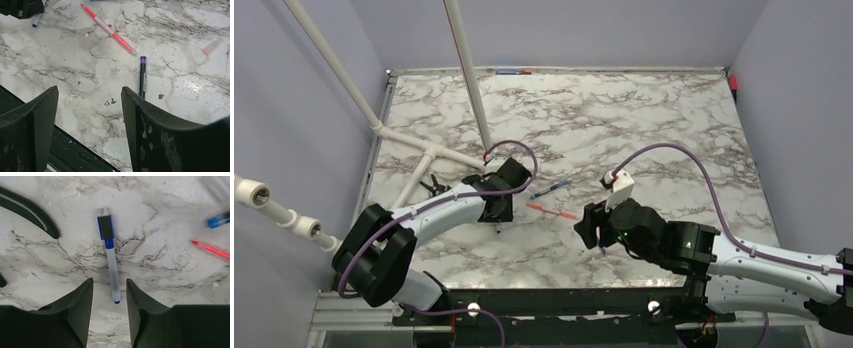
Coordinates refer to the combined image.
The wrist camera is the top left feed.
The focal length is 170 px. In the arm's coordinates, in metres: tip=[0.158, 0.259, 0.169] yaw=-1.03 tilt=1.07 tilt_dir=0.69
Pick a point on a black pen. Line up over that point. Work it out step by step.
Black pen: at (143, 76)
Spot straight below the gripper: (116, 95)
Error right in the image ~ 0.046 m
Error up in the image ~ 0.030 m
Image right, in the arm's axes = (cos(yaw), sin(yaw)) = (cos(-1.03), sin(-1.03)) = (0.515, -0.857)
Image up, in the arm's axes = (-sin(yaw), cos(yaw)) = (0.857, 0.515)
Move = error right * image right + error up * image up = 0.046 * (0.515, -0.857) + 0.030 * (0.857, 0.515) = (0.049, -0.024) m
New position = tip + move = (0.158, 0.259) + (0.049, -0.024) = (0.207, 0.235) m
Distance to move = sqrt(0.049**2 + (-0.024)**2) = 0.055 m
Lined up to begin with (within 0.02 m)? 0.055 >= 0.02, so no
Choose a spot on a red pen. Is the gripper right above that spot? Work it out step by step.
Red pen: at (107, 28)
Spot straight below the gripper: (116, 95)
Error right in the image ~ -0.010 m
Error up in the image ~ 0.120 m
Image right, in the arm's axes = (cos(yaw), sin(yaw)) = (cos(-1.03), sin(-1.03)) = (0.515, -0.857)
Image up, in the arm's axes = (-sin(yaw), cos(yaw)) = (0.857, 0.515)
Move = error right * image right + error up * image up = -0.010 * (0.515, -0.857) + 0.120 * (0.857, 0.515) = (0.098, 0.070) m
New position = tip + move = (0.158, 0.259) + (0.098, 0.070) = (0.256, 0.329) m
Distance to move = sqrt(0.098**2 + 0.070**2) = 0.120 m
Lined up (within 0.02 m)? 0.120 >= 0.02, so no
